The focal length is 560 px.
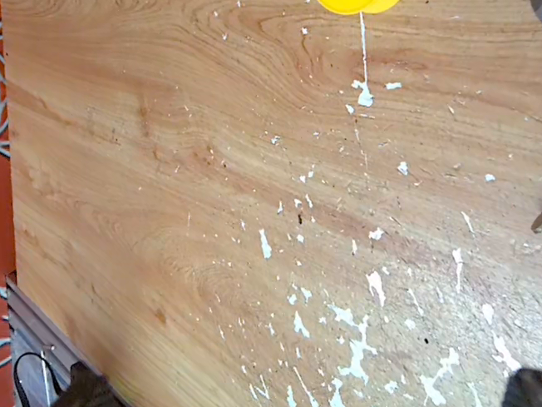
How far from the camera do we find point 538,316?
0.276m

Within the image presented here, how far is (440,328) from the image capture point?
32.1 cm

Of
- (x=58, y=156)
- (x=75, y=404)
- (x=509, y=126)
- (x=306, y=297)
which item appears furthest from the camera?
(x=58, y=156)

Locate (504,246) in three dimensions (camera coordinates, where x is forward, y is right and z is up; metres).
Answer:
(0.279, 0.116, -0.018)

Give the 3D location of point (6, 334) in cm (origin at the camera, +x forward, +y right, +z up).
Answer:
(88.5, -37.7, -16.3)

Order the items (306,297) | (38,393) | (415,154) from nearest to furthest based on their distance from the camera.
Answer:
(415,154), (306,297), (38,393)

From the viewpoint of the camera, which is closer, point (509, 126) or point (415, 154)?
point (509, 126)

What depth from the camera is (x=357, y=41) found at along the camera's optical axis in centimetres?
31.2

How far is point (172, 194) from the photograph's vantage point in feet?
1.608

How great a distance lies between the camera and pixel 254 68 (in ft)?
1.249

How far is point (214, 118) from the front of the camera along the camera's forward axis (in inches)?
16.79

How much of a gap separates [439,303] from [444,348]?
0.077 ft

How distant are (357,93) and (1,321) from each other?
73.2 centimetres

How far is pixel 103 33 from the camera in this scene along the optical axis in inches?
20.49

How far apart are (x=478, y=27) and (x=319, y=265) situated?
0.181 meters

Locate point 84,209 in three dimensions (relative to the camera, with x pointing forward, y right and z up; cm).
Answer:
(62.2, -19.6, 0.1)

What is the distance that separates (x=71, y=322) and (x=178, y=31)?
402 millimetres

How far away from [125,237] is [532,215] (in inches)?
15.86

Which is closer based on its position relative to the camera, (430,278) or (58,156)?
(430,278)

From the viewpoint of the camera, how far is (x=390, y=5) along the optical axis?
285 millimetres

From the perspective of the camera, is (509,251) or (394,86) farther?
(394,86)

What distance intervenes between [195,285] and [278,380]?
0.344 ft

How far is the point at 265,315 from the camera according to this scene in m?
0.433
